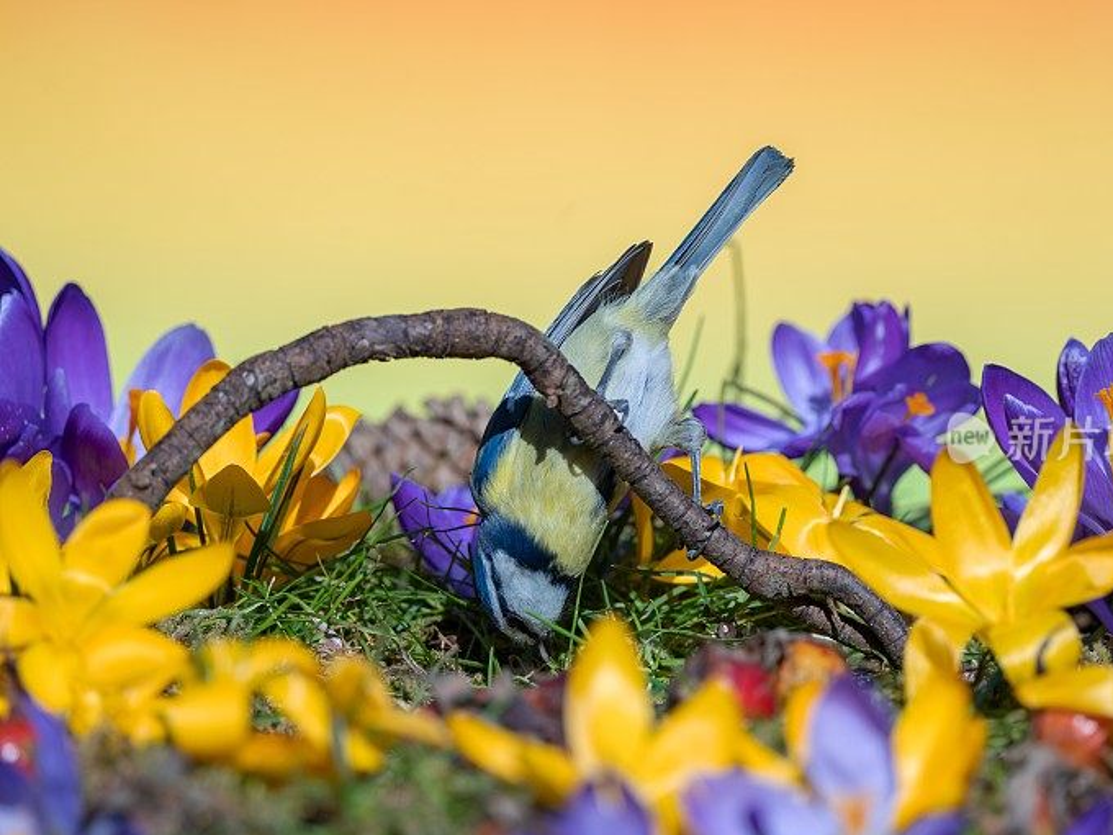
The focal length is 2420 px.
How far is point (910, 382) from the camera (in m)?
0.591
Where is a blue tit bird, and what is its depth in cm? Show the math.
Pixel: (634, 377)
Edge pixels: (486, 608), (761, 151)
Size in the image = √((761 - 486)² + (608 - 151)²) = 533 px
Real size ≈ 11.9 cm
Distance = focal length × real size / size in the image = 2420 × 11.9 / 533 = 54.0 cm
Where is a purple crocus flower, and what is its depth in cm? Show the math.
Pixel: (856, 400)
Edge pixels: (702, 419), (974, 387)
Size in the image = √((974 - 702)² + (419 - 387)²) = 274 px
Real size ≈ 6.8 cm
Distance = focal length × real size / size in the image = 2420 × 6.8 / 274 = 60.1 cm
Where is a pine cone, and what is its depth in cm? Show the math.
Pixel: (418, 446)
Edge pixels: (342, 467), (490, 416)
Size in the image = √((490 - 342)² + (467 - 416)²) = 157 px
Real size ≈ 4.5 cm
Distance = focal length × real size / size in the image = 2420 × 4.5 / 157 = 69.4 cm
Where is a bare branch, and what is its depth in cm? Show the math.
Pixel: (558, 395)
Edge pixels: (244, 362), (905, 631)
Size in the image = √((905 - 244)² + (631 - 362)²) = 714 px
Real size ≈ 13.8 cm
Distance = focal length × real size / size in the image = 2420 × 13.8 / 714 = 46.8 cm
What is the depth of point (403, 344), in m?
0.458
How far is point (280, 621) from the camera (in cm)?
53.3
